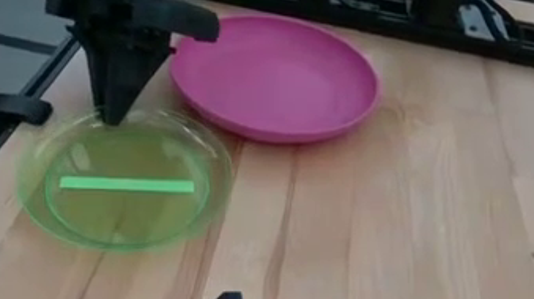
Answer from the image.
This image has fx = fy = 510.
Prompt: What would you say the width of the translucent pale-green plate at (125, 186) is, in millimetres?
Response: approx. 158 millimetres

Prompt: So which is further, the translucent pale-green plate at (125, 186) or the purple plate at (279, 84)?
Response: the purple plate

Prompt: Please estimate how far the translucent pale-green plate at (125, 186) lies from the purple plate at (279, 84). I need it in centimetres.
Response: approx. 19.2 centimetres

